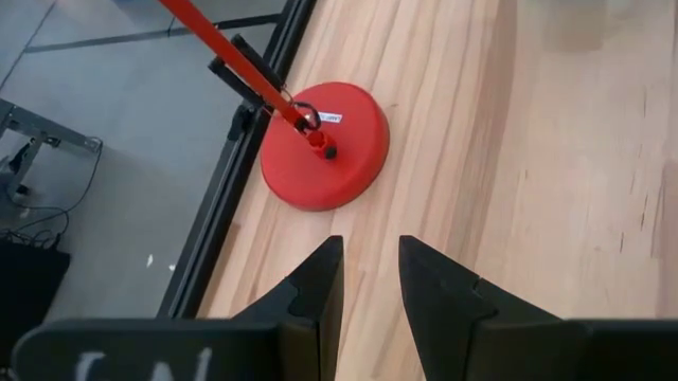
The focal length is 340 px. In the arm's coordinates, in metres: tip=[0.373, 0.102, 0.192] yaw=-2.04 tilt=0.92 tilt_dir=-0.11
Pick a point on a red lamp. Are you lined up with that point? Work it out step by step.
Red lamp: at (322, 143)
Spot straight below the gripper: (461, 325)
Error right in the image: about -0.095 m
Error up in the image: about 0.164 m
Image right, in the arm's axes = (cos(yaw), sin(yaw)) = (cos(-2.04), sin(-2.04)) = (-0.452, -0.892)
Image up, in the arm's axes = (-sin(yaw), cos(yaw)) = (0.892, -0.452)
Move = error right * image right + error up * image up = -0.095 * (-0.452, -0.892) + 0.164 * (0.892, -0.452) = (0.189, 0.011) m
New position = tip + move = (0.373, 0.102) + (0.189, 0.011) = (0.562, 0.113) m
Distance to move = sqrt(0.189^2 + 0.011^2) = 0.189 m
Lined up (within 0.02 m)? 0.189 >= 0.02, so no
